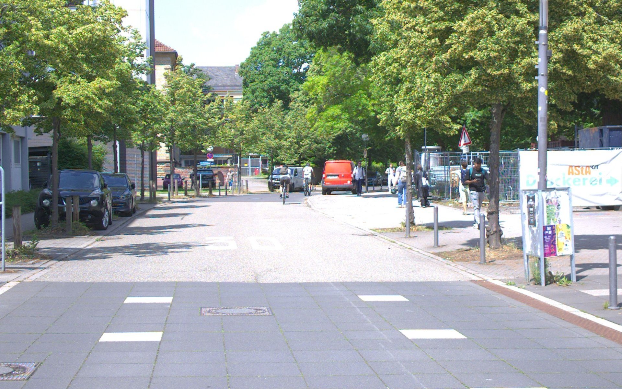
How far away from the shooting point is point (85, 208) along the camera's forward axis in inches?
1103

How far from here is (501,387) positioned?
8065 mm

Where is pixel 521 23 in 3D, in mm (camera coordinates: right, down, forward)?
(3389, -2648, 17677)

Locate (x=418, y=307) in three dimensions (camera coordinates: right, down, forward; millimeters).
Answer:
(1259, 1334, 12753)

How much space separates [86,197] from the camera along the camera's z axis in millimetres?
27184

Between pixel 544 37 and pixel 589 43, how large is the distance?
2.40 feet

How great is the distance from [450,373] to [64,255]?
12733 millimetres

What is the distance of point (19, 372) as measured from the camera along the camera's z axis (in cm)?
851

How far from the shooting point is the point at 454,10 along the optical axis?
61.2ft

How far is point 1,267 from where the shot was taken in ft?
56.6

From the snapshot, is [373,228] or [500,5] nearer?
[500,5]

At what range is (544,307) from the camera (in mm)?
12832

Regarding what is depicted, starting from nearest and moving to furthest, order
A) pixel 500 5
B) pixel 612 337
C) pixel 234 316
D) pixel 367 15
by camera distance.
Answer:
pixel 612 337
pixel 234 316
pixel 500 5
pixel 367 15

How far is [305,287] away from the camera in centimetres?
1490

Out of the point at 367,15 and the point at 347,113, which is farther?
the point at 347,113

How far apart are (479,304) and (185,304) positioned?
3479 mm

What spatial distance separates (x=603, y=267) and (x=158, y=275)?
681 cm

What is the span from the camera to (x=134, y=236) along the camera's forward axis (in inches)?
1033

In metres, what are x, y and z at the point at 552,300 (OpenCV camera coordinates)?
(2.95, 1.32, 13.45)

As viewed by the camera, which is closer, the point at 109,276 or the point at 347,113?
the point at 109,276

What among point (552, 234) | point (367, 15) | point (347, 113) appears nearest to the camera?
point (552, 234)

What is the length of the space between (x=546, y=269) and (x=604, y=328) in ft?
11.8

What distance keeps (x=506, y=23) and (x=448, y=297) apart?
5642mm
